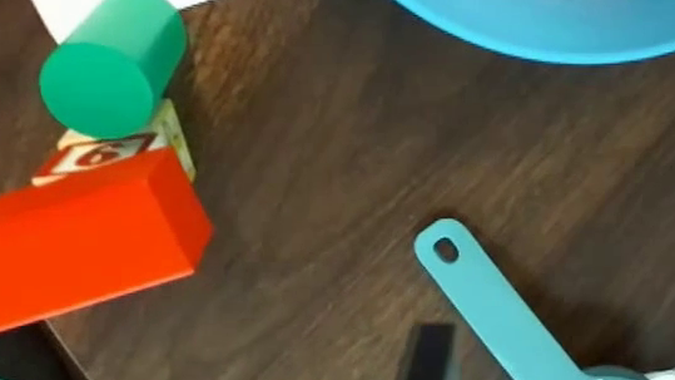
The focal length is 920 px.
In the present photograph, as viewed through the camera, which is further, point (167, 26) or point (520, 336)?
point (520, 336)

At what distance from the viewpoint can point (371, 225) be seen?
1.152 ft

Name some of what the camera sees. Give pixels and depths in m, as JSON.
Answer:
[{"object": "blue bowl", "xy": [599, 35], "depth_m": 0.259}, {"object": "red-topped box", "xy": [78, 238], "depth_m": 0.259}]

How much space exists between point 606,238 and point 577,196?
2.3 centimetres

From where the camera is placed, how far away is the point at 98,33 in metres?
0.28

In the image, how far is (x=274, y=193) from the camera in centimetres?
34.8

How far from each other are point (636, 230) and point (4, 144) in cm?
22.9

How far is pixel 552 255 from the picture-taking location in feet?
1.15

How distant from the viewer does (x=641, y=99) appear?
32.4cm

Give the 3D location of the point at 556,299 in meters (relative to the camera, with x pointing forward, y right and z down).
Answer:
(0.360, 0.087, 0.044)

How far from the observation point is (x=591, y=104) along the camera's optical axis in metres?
0.33

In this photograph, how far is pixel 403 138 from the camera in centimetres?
33.7

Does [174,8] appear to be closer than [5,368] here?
Yes

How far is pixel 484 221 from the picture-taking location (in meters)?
0.35

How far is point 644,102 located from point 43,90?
0.20 m

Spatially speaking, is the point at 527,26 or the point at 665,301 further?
the point at 665,301

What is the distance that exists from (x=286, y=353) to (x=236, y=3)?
0.14 meters

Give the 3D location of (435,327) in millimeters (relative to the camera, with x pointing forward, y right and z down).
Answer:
(150, 16, 23)
